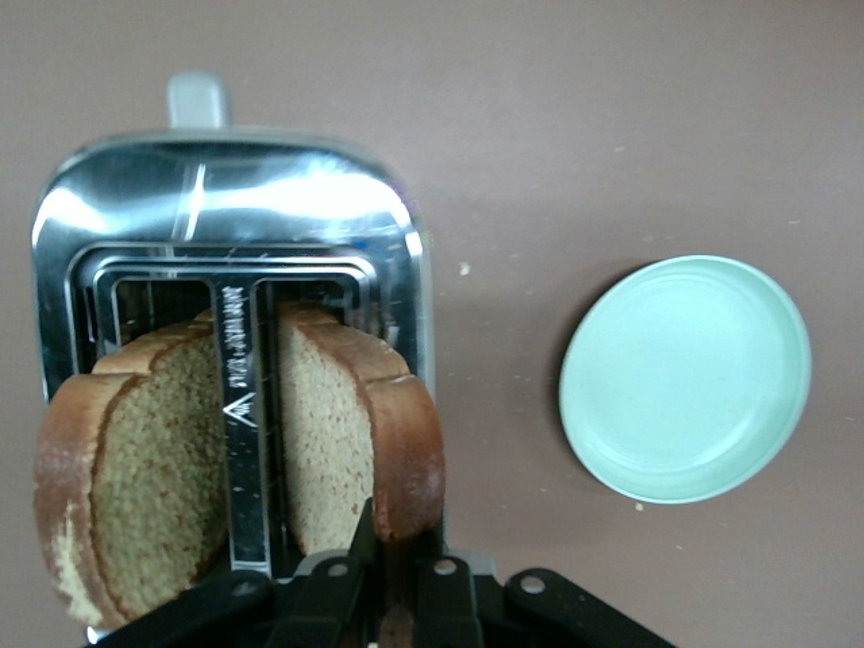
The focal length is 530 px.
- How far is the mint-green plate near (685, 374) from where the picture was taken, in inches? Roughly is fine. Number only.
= 17
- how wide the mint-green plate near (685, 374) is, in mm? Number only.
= 201
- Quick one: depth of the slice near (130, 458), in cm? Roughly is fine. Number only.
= 18
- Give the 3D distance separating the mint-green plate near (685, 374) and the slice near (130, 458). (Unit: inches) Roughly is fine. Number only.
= 15
